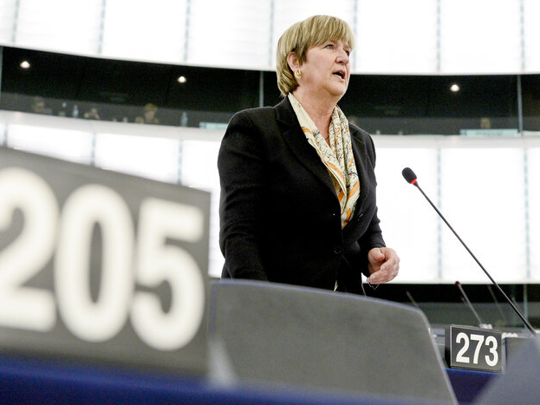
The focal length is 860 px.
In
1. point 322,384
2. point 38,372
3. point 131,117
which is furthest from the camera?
point 131,117

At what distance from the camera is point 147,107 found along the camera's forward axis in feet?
37.8

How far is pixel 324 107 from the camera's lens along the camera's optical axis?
236cm

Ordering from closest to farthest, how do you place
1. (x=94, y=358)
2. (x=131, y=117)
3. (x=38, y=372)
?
(x=38, y=372) < (x=94, y=358) < (x=131, y=117)

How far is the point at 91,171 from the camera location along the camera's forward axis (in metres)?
0.56

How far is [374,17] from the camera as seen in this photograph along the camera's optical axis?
11.8m

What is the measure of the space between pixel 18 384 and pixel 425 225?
36.9 feet

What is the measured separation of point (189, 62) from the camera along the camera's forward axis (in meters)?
11.5

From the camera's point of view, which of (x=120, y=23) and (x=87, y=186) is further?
(x=120, y=23)

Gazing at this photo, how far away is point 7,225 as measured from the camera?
20.1 inches

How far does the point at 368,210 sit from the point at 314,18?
551mm

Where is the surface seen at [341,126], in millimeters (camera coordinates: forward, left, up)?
(2348, -193, 207)

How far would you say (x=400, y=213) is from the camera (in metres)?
11.5

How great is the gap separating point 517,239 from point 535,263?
37cm

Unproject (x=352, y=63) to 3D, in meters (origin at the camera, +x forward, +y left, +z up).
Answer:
(11.72, -1.12, 1.88)

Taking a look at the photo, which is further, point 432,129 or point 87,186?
point 432,129

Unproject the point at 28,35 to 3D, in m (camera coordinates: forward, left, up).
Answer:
(11.16, 3.11, 2.15)

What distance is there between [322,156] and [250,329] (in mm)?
1146

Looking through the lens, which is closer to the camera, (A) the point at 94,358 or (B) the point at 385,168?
(A) the point at 94,358

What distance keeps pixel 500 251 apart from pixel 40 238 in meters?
11.2

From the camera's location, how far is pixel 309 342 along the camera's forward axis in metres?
1.09

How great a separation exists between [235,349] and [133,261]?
0.49 m

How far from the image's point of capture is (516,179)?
37.7 ft
